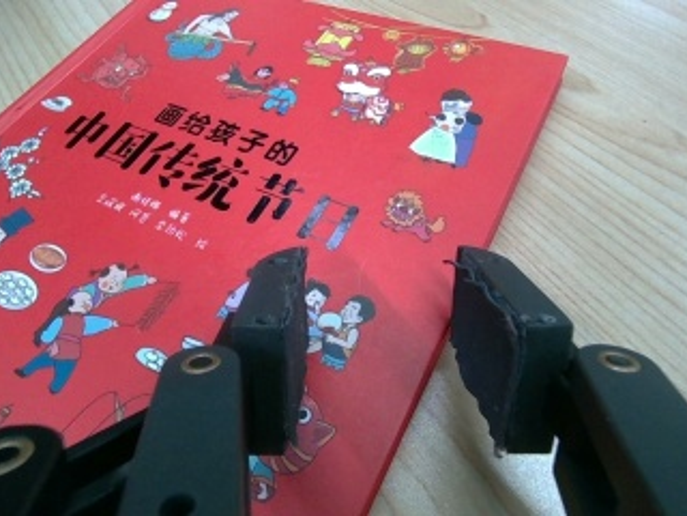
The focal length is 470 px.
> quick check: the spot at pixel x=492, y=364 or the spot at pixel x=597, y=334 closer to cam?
spot at pixel x=492, y=364
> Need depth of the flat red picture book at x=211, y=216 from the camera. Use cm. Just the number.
13.3
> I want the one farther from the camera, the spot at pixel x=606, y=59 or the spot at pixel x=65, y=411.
spot at pixel x=606, y=59
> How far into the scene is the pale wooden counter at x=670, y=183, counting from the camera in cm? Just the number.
13.5
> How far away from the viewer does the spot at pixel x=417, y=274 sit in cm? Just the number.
11.7
